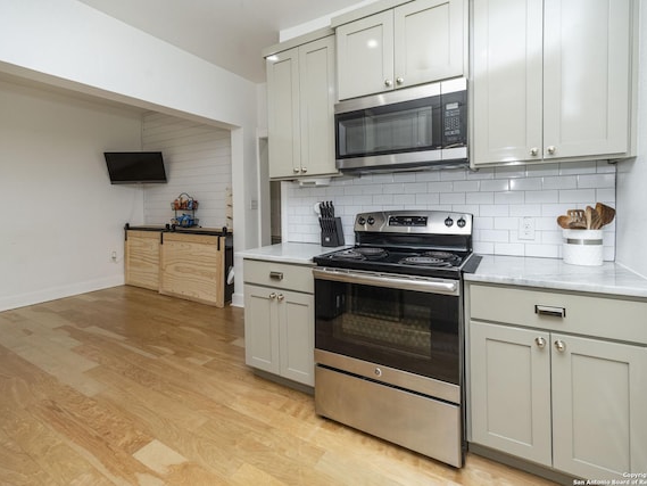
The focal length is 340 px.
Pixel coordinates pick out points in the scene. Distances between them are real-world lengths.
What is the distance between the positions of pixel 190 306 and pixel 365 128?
3.35 meters

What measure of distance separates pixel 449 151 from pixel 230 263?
10.7ft

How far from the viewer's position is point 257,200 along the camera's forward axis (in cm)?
447

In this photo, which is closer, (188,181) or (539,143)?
(539,143)

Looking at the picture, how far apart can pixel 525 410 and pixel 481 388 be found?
0.61 feet

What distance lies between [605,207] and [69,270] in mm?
5933

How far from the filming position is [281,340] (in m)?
2.30

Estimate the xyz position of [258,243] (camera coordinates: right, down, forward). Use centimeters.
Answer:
(-86, 0, 448)

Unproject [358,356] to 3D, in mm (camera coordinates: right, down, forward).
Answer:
(188, 623, 1896)

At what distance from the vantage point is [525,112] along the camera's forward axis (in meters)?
1.76

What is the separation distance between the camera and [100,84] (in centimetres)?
259

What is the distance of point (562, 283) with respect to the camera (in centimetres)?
144

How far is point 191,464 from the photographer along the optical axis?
1667 mm

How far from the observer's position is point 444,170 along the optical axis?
2.30 metres

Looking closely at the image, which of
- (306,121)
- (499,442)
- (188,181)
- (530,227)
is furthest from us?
(188,181)

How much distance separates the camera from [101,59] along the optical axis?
2613 mm

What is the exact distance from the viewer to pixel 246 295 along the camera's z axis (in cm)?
244

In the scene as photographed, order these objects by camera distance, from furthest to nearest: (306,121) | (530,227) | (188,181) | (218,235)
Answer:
(188,181) → (218,235) → (306,121) → (530,227)

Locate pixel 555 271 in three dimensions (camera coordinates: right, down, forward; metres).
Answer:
(1.07, 0.13, 1.65)

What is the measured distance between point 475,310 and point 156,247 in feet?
15.5

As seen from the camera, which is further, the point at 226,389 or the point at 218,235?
the point at 218,235

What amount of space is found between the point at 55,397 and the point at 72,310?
2.34m

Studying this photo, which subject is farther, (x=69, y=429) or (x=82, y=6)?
(x=82, y=6)
